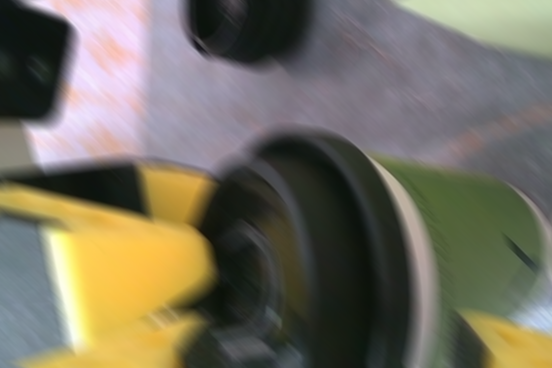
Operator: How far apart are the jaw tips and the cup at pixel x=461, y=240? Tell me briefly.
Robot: 0.052 m from the fingertips.
